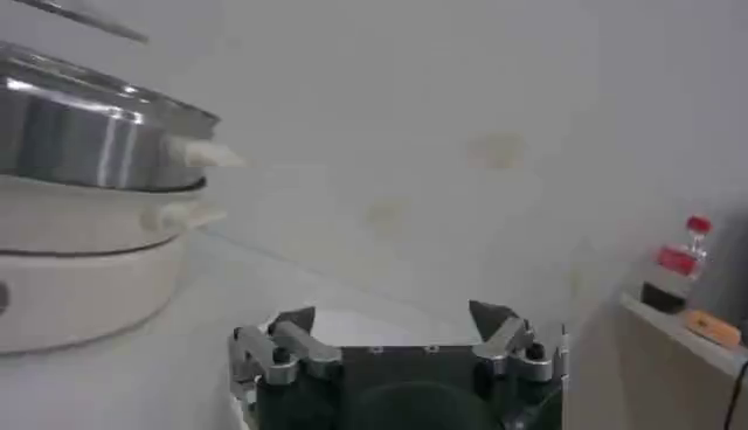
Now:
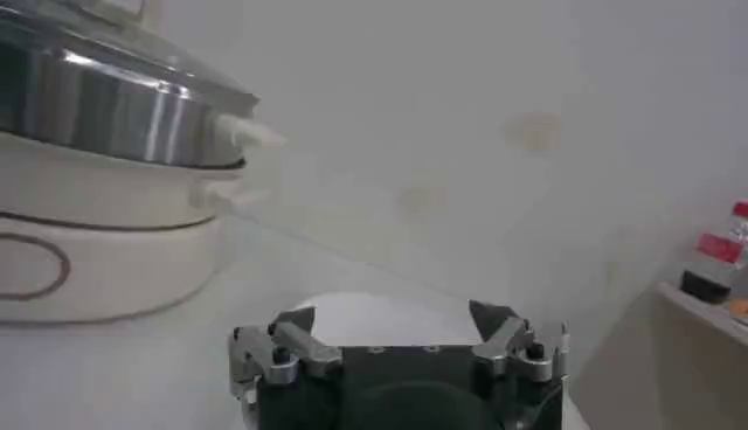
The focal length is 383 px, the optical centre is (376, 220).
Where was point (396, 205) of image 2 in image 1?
[366, 220]
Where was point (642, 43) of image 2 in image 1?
[598, 66]
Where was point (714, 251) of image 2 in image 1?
[671, 264]
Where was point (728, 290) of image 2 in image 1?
[684, 300]
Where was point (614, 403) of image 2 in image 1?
[581, 413]
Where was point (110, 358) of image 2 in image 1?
[56, 388]
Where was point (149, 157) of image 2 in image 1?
[101, 182]
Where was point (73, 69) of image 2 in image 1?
[17, 97]
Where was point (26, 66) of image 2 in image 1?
out of view
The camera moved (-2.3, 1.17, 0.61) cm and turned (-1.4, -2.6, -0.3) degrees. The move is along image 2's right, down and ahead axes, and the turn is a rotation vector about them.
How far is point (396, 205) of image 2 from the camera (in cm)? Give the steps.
Same point in image 1: (366, 220)
Lens distortion: small
With the camera's turn undone = (366, 220) rotated by (1.4, 2.6, 0.3) degrees = (383, 211)
Parallax in x = 383 - 396 = -13 px
Pixels from centre = 383 - 376 = 7 px
Depth = (focal length × move right - pixels from centre × move ahead) / parallax = (383 × (-2.3) - 7 × 0.61) / (-13) = (-880.9 - 4.27) / (-13) = -885.17 / (-13) = 68.1 cm
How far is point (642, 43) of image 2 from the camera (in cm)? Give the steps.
Same point in image 1: (598, 66)
Lens distortion: small
With the camera's turn undone = (598, 66) rotated by (1.4, 2.6, 0.3) degrees = (625, 52)
Parallax in x = 625 - 642 = -17 px
Pixels from centre = 625 - 376 = 249 px
Depth = (focal length × move right - pixels from centre × move ahead) / parallax = (383 × (-2.3) - 249 × 0.61) / (-17) = (-880.9 - 151.89) / (-17) = -1032.79 / (-17) = 60.8 cm
